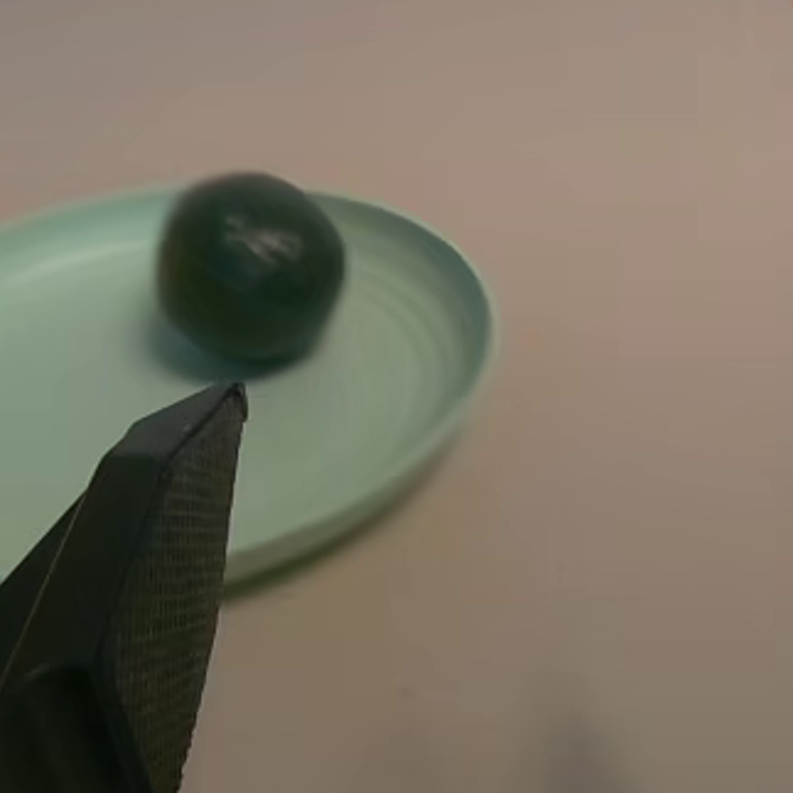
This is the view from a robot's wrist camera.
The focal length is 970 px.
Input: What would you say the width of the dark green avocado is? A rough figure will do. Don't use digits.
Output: Fifty-one millimetres
